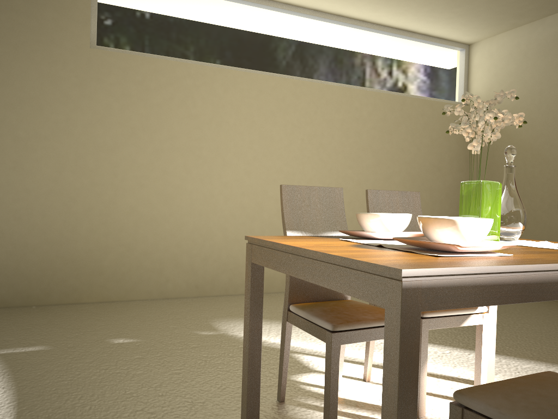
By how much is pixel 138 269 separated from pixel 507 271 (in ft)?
12.0

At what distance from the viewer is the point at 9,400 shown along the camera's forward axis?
2.18 meters

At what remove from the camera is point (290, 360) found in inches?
113

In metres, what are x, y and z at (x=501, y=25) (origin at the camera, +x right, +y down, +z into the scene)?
(2.50, -2.06, 5.44)

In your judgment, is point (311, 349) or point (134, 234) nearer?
point (311, 349)

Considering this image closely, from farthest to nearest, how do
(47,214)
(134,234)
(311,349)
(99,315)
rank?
(134,234)
(47,214)
(99,315)
(311,349)

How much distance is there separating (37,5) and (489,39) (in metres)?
4.90

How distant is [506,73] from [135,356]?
16.6 ft

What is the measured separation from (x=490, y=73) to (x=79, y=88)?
4597 millimetres

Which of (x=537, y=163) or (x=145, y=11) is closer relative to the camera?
(x=145, y=11)

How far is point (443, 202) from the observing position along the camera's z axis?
19.3ft

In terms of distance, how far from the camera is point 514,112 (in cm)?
548

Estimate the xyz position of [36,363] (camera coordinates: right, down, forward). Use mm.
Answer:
(-1343, 850, 2679)

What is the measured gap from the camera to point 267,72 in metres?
4.97

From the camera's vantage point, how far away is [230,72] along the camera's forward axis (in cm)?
469

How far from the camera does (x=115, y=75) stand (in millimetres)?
4247

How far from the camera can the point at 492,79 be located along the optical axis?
5.77 m

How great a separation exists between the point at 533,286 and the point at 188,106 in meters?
3.77

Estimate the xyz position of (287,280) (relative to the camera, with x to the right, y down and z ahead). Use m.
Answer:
(0.04, 0.32, 2.21)

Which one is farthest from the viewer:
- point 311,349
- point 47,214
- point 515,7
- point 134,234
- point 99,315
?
point 515,7

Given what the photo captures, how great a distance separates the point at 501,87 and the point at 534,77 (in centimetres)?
44

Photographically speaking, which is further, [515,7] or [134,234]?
[515,7]

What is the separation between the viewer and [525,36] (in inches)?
212
